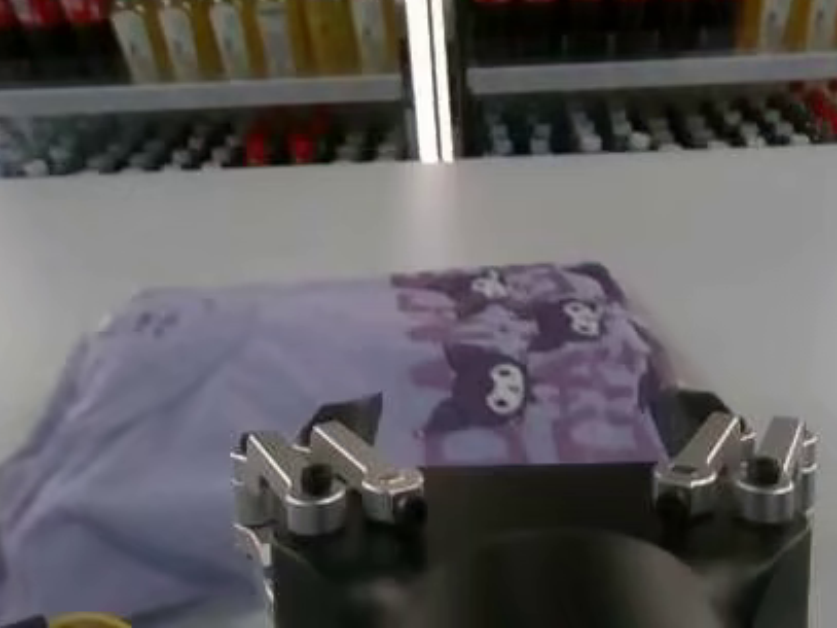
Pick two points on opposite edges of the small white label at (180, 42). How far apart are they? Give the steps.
Physical span ≈ 10.6 cm
Endpoints: (172, 8), (190, 79)
Apparent span = √((190 - 172)² + (79 - 8)²) = 73 px
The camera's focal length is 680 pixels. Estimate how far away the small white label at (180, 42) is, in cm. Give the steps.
Distance = focal length · physical span / apparent span = 680 · 10.6 / 73 = 98.7 cm
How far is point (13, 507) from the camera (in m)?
0.27
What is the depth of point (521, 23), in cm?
105.4
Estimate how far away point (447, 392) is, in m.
0.30
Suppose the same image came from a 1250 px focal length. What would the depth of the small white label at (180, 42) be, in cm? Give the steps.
Distance = focal length · physical span / apparent span = 1250 · 10.6 / 73 = 181.5 cm
